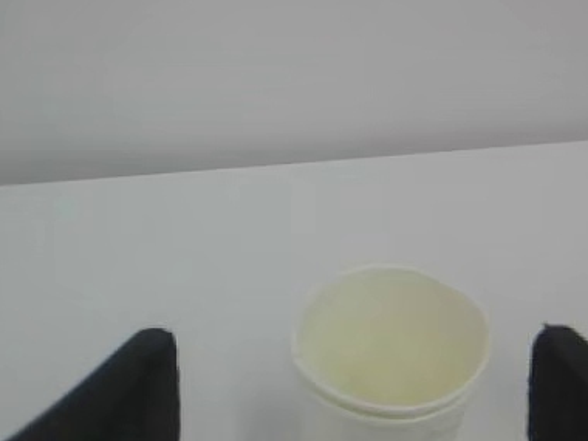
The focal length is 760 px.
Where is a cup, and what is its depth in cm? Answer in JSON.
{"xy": [390, 344], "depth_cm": 30.5}
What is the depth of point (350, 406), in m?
0.24
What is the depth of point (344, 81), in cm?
52.5
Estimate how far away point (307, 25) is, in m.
0.49
